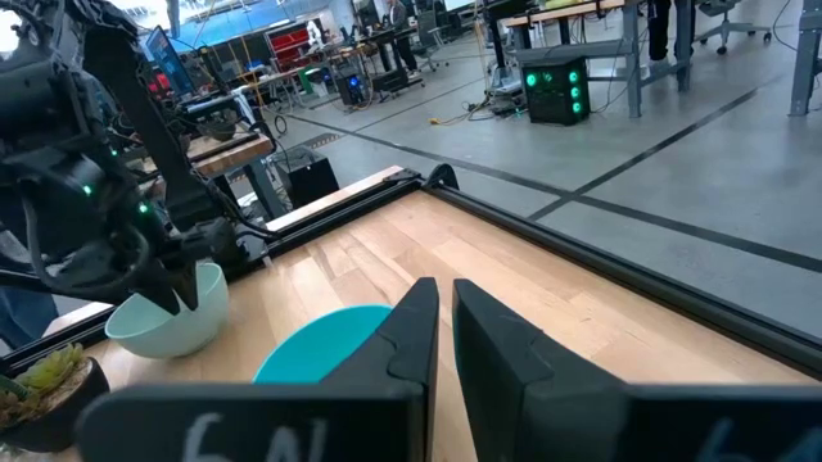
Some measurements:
1. What forward distance along the approach axis separates the fingertips from the teal bowl at x=317, y=347? Use centimeters.
20.7 cm
2. up or down in the cam view to aim at the teal bowl at x=317, y=347
down
3. What's the left-right separation from the fingertips to the teal bowl at x=317, y=347? Use centimeters.
left 9.1 cm
